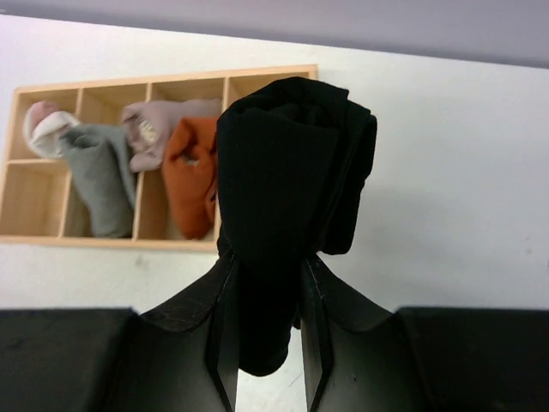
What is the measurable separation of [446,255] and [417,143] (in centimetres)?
10.1

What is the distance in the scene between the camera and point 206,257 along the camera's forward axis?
0.33 meters

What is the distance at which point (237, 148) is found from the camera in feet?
0.37

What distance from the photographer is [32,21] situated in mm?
420

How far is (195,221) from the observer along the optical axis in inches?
11.48

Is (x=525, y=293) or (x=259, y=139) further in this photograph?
(x=525, y=293)

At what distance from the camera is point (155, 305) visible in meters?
0.33

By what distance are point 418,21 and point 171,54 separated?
25.2 cm

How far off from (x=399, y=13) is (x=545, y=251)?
232 mm

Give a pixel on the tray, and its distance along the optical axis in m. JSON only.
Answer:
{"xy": [104, 86], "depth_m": 0.307}

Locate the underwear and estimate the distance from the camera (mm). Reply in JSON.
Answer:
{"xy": [287, 172], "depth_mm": 114}

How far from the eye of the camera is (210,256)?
1.076ft

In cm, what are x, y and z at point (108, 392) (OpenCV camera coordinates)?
(-1.7, 1.9, 3.5)

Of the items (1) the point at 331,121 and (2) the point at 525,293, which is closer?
(1) the point at 331,121

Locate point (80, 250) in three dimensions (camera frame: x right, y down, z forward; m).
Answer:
(-0.206, 0.048, 0.358)

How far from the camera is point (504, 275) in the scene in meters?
0.28

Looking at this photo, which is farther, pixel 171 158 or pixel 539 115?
pixel 539 115

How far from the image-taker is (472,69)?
0.30 metres

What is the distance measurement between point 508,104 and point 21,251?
514 millimetres
